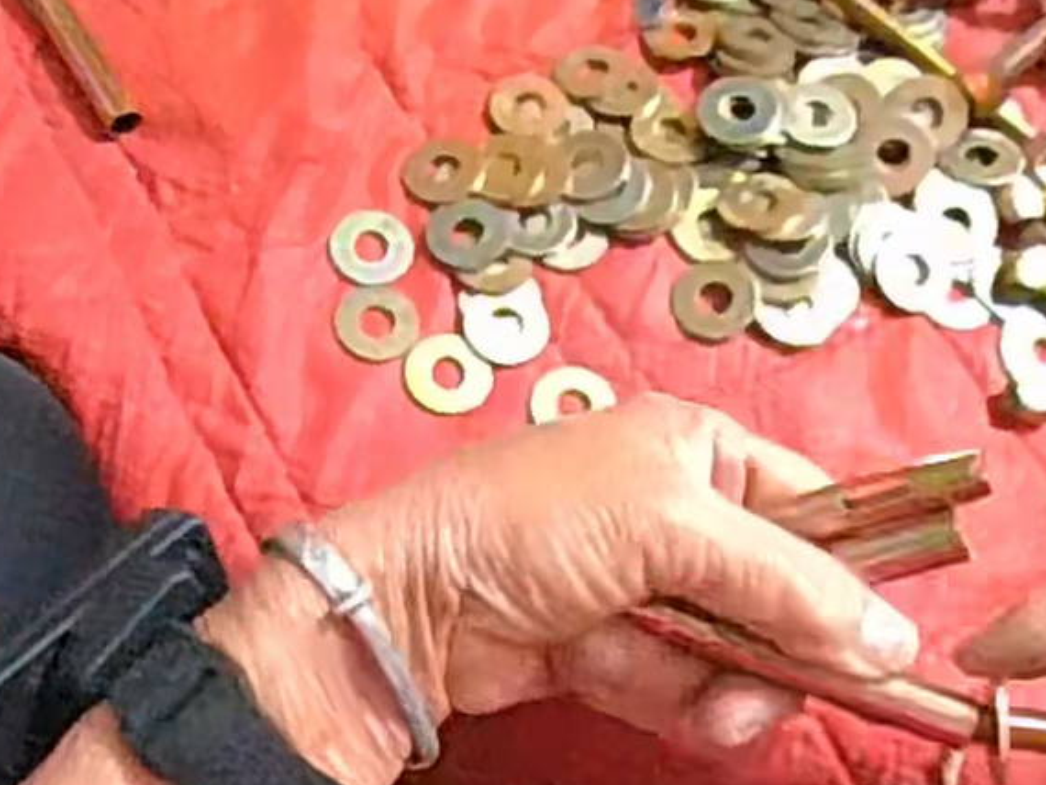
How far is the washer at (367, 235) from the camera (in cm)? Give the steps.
Opposite edges: (327, 248), (415, 248)
True size ≈ 2.6 cm
Size in the image = 415 - 327 = 88 px
Focal length ≈ 1330 px
Distance from the camera = focal length · true size / size in the image = 1330 · 2.6 / 88 = 39.3 cm
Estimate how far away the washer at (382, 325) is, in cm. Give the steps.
Opposite edges: (332, 326), (420, 326)
True size ≈ 2.6 cm
Size in the image = 420 - 332 = 88 px
Distance from the camera = focal length · true size / size in the image = 1330 · 2.6 / 88 = 39.3 cm
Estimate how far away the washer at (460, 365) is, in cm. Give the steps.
Opposite edges: (401, 374), (493, 374)
True size ≈ 2.7 cm
Size in the image = 493 - 401 = 92 px
Distance from the camera = focal length · true size / size in the image = 1330 · 2.7 / 92 = 39.0 cm
